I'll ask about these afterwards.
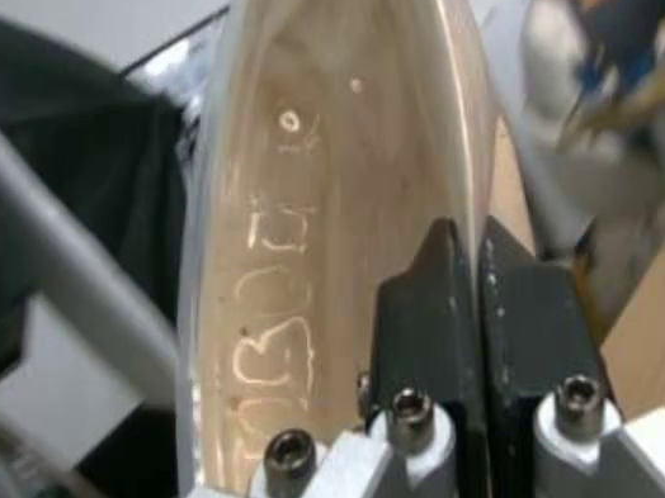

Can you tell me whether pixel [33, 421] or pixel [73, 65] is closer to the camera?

Pixel [73, 65] is closer to the camera.

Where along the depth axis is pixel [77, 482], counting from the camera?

Its depth is about 232.0 centimeters.

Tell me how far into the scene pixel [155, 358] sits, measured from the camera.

About 106.0 centimeters from the camera.

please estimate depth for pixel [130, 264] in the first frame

Around 105.3 centimeters.

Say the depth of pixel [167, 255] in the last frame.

The camera is 111.6 centimeters from pixel [167, 255] in the last frame.

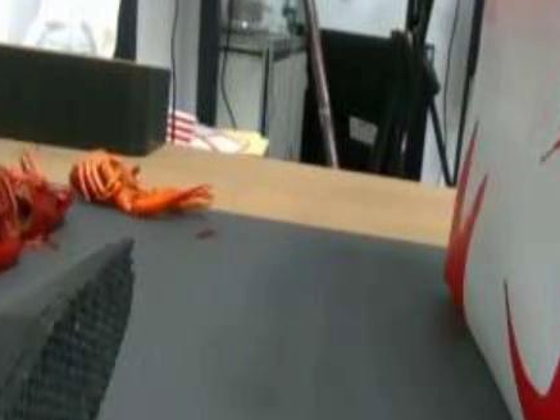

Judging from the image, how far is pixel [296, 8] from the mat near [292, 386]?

Just about 255.4 centimeters.

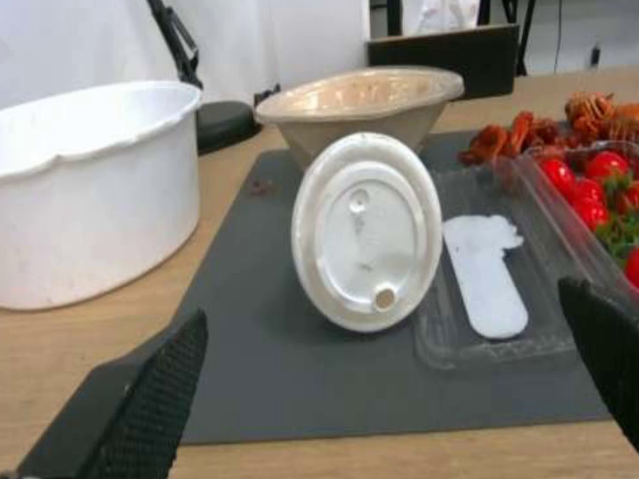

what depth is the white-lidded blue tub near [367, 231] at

Maybe 24.4 centimeters.

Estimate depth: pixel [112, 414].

Approximately 7.9 centimeters.

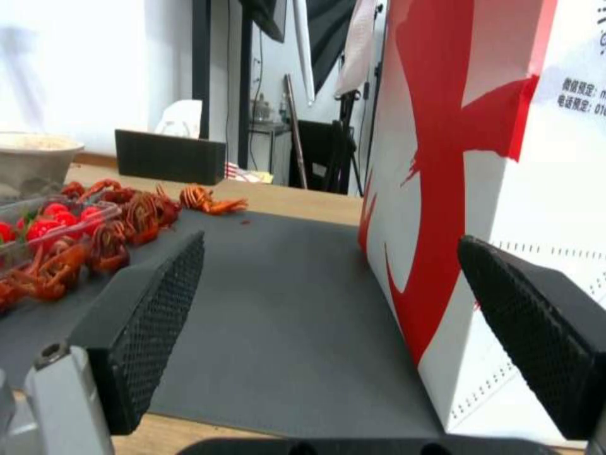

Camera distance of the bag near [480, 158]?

It's roughly 17.0 centimeters from the lens.

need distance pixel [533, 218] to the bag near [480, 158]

That's roughly 3.6 centimeters.

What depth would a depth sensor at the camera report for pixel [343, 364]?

24.2 centimeters from the camera.

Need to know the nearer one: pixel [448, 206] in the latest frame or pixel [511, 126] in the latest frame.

Pixel [511, 126] in the latest frame is closer.

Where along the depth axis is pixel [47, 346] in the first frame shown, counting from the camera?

Close to 239.8 centimeters.

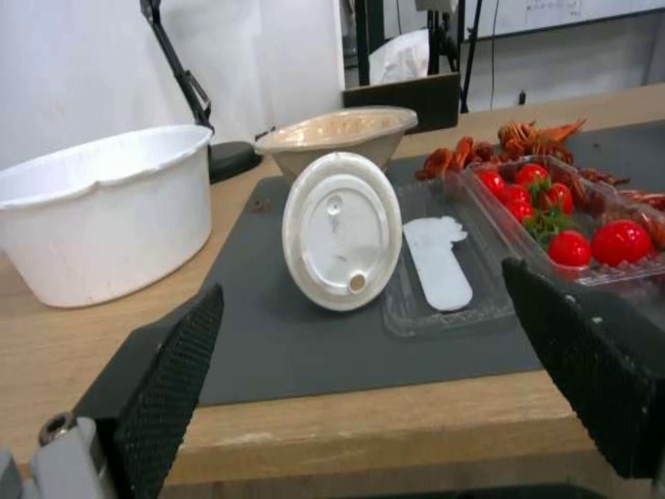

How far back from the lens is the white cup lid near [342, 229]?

I'd say 24.4 centimeters.

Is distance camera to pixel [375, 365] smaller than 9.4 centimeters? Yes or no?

No

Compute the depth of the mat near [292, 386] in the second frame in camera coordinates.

Maybe 30.9 centimeters.

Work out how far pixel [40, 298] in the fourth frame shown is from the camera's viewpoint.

Close to 25.5 centimeters.

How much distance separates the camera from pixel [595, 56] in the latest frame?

260.6 centimeters or so.

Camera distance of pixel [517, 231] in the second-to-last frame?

About 16.3 centimeters from the camera.

